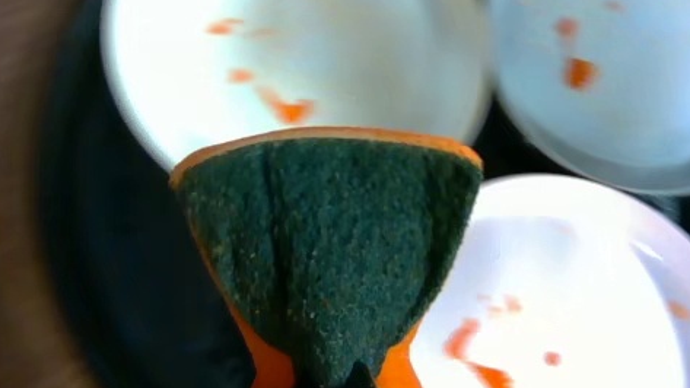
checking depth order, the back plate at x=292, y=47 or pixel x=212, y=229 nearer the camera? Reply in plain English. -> That would be pixel x=212, y=229.
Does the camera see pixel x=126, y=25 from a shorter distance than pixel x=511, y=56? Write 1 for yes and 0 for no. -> 1
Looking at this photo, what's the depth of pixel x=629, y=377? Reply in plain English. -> The camera is 0.237 m from pixel x=629, y=377.
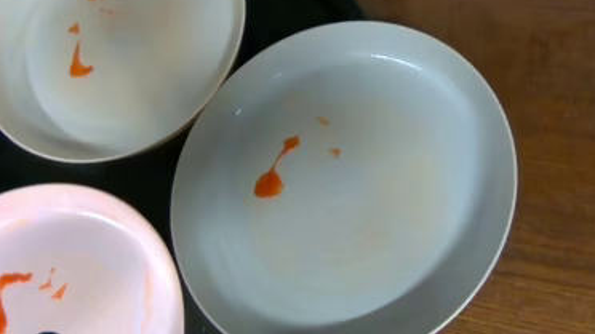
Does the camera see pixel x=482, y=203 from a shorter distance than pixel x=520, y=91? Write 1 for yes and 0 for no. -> 1
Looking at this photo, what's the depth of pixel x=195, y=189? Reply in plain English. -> The camera is 0.305 m from pixel x=195, y=189.
